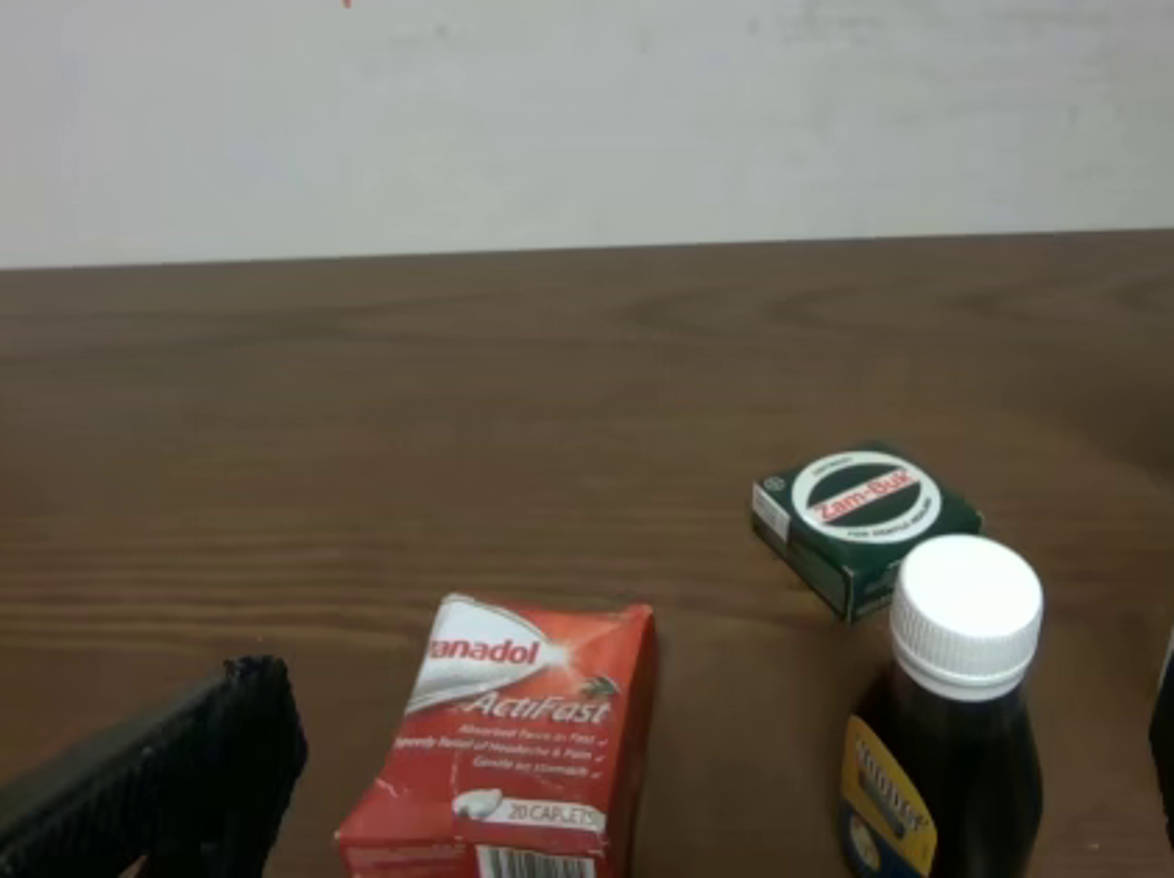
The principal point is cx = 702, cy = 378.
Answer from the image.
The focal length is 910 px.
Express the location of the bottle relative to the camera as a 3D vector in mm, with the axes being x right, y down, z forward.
(52, 91, 198)
